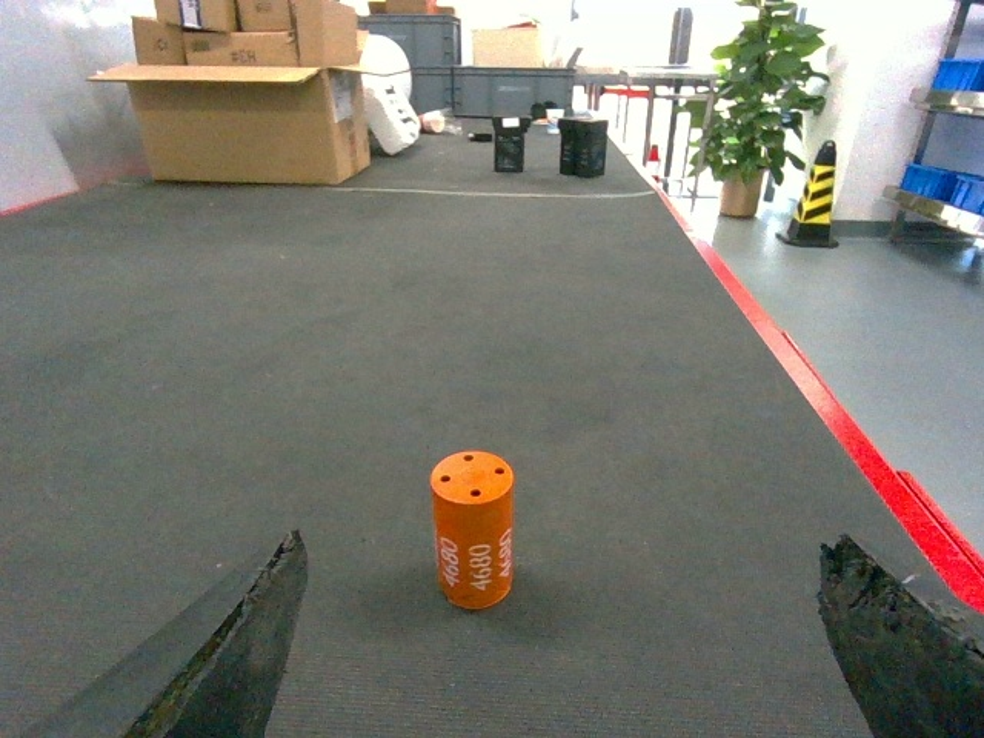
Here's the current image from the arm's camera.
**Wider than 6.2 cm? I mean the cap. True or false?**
False

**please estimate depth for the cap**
32.5 cm

